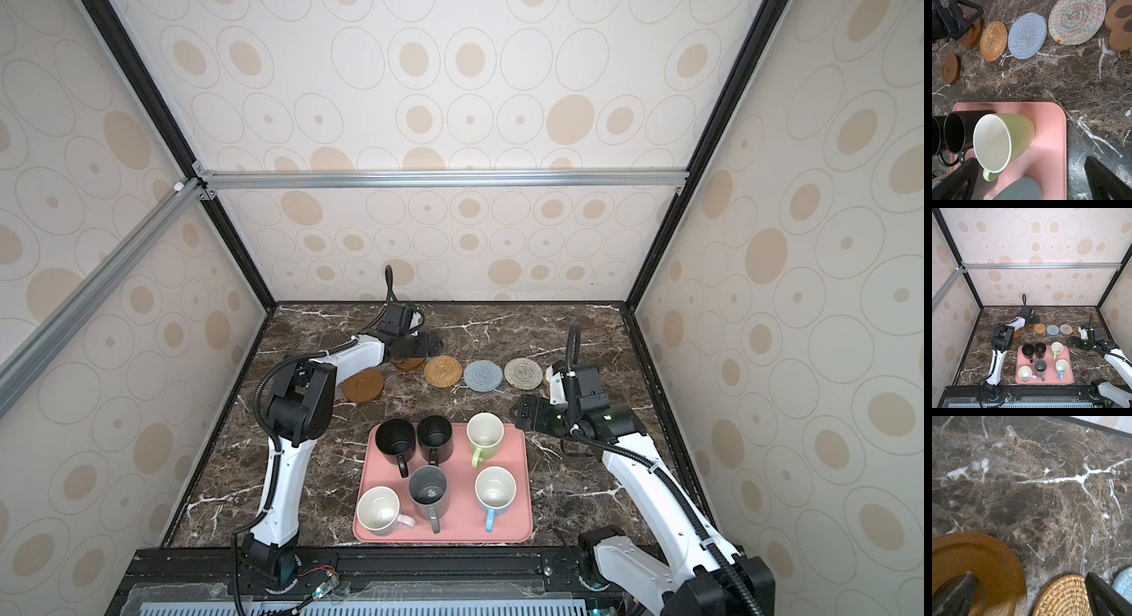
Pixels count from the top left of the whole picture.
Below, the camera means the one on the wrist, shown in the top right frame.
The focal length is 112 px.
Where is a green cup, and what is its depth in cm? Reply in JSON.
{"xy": [996, 141], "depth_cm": 21.6}
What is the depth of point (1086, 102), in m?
0.21
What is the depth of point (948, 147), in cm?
24.0
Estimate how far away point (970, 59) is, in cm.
37.6
